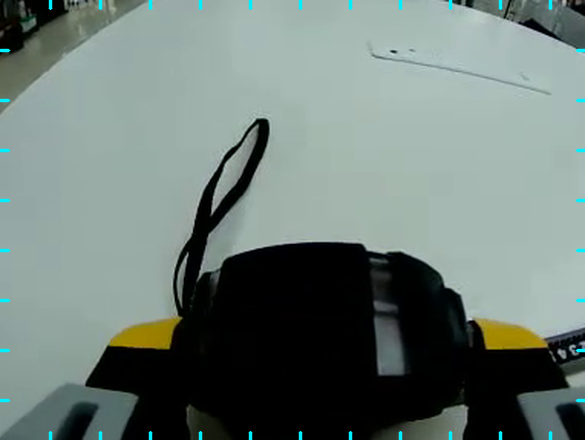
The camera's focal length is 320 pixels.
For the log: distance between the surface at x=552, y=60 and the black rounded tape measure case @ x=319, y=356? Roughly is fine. 81cm.
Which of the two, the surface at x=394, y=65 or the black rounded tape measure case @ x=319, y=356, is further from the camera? The surface at x=394, y=65.
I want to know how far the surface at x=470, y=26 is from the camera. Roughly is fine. 54cm.
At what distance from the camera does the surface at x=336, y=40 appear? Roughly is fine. 38cm.
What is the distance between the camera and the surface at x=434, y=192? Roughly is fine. 20cm.
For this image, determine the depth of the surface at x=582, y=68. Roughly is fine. 52cm.
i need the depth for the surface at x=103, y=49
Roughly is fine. 35cm.
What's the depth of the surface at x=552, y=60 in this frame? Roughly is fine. 49cm.
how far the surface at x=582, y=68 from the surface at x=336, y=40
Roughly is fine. 74cm.
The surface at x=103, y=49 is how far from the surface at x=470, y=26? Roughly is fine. 72cm.
